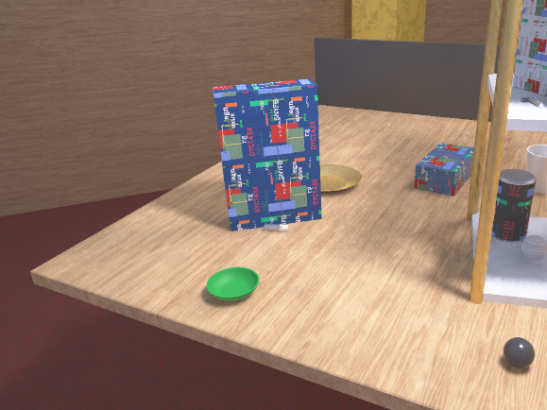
Between the can at (513, 205) and the ball at (519, 352), the distance is three hundred twenty millimetres.
The distance from the camera to the ball at (519, 352) is six hundred thirty-one millimetres.
Between the cup at (545, 165) and the can at (513, 205), the one closer to the camera is the can.
